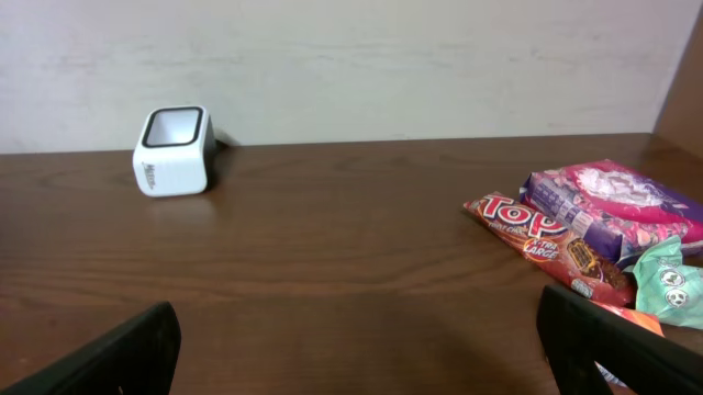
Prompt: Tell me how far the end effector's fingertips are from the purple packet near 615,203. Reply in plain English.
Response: 34.7 cm.

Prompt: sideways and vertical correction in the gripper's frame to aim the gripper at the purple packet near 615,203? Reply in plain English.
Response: The gripper should go 25.0 cm right and 7.3 cm down.

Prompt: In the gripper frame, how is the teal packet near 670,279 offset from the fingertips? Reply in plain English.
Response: Measured from the fingertips in the tool frame, the teal packet near 670,279 lies 24.4 cm right, 9.8 cm down and 14.8 cm forward.

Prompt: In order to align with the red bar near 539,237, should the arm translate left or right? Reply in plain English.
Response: Right, judging by the image.

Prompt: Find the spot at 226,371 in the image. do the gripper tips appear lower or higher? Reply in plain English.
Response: The gripper tips are higher in the image.

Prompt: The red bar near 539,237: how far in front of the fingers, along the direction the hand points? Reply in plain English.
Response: 22.5 cm in the pointing direction.

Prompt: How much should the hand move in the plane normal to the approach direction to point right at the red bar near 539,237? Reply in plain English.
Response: Aligning the claw with the red bar near 539,237 in the gripper's own frame takes 18.4 cm right and 10.8 cm down.

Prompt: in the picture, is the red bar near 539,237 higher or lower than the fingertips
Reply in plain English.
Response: The red bar near 539,237 is higher in the picture.

